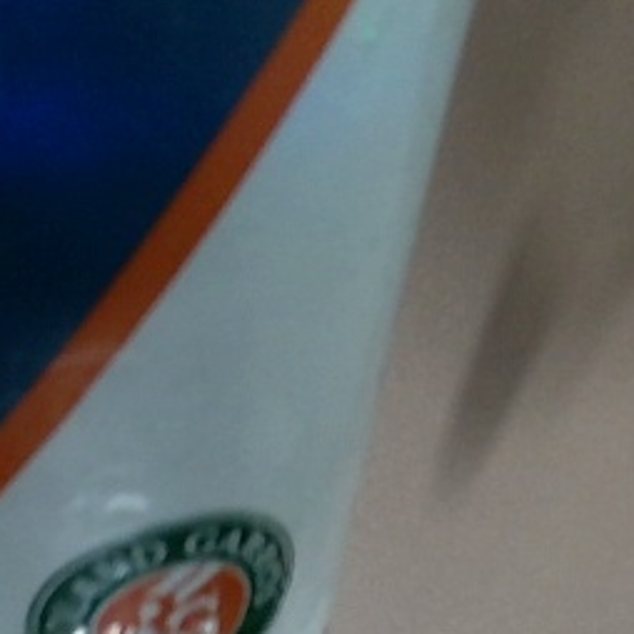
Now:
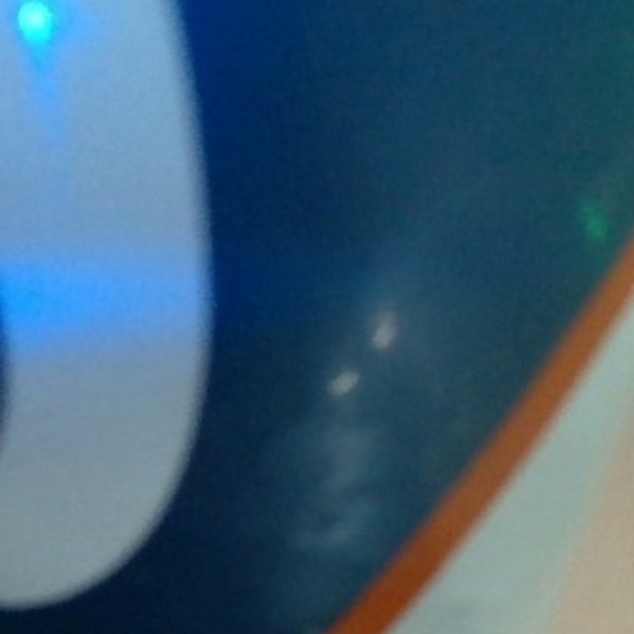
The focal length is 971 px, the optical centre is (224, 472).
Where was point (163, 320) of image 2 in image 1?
out of view
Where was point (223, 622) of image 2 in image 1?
moved
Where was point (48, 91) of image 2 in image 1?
out of view
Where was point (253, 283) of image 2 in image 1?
out of view
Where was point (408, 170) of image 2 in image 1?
out of view
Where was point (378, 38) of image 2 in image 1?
out of view
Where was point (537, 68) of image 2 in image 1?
out of view
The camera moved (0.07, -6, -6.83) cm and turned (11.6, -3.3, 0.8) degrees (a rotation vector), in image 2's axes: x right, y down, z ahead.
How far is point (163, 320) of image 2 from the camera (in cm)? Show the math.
In image 1: out of view, so can't triangulate
Estimated depth ≈ 11.6 cm
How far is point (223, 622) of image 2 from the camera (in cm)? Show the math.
In image 1: it moved, so can't triangulate
Estimated depth ≈ 10.0 cm
